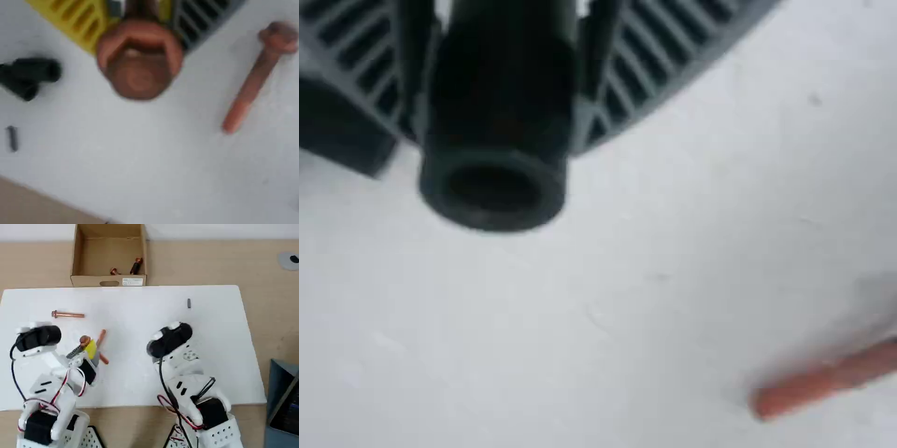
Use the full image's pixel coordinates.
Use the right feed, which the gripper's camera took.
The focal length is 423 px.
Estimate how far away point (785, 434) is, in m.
0.19
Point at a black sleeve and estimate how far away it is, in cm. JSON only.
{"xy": [497, 131], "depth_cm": 10.1}
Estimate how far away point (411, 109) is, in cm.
11.5
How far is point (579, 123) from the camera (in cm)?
11.8
